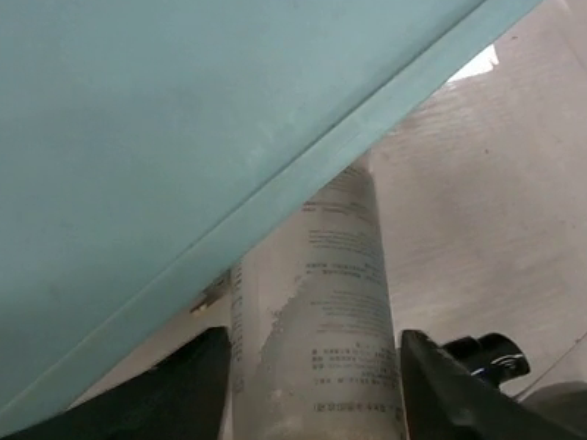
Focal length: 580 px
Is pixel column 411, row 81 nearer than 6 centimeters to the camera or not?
nope
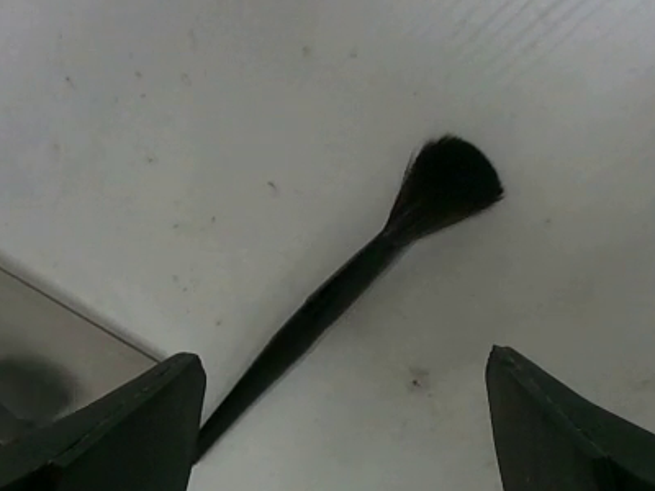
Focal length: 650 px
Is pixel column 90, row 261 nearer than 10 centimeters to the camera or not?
nope
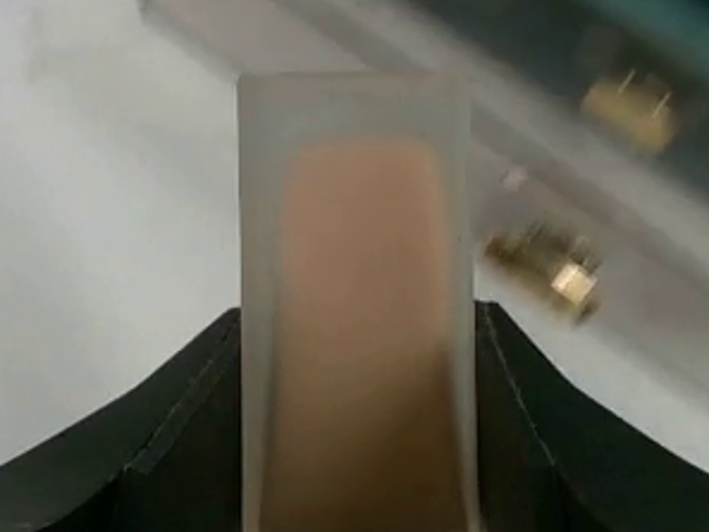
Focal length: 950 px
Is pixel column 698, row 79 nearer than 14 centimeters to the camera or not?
nope
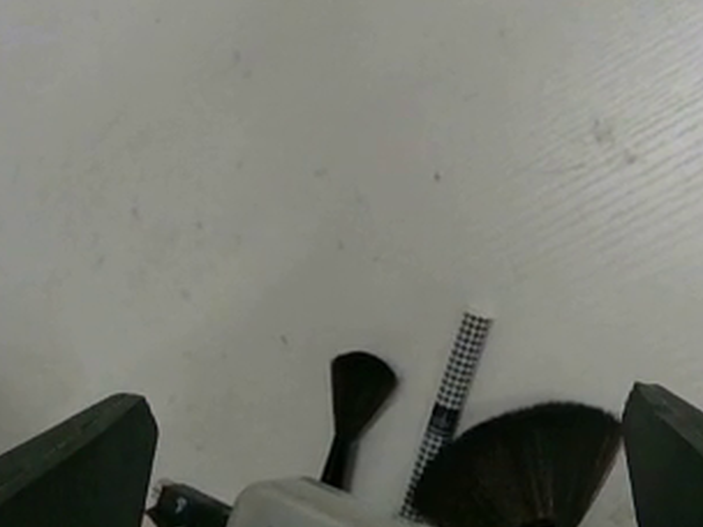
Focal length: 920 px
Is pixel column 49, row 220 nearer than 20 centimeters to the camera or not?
nope
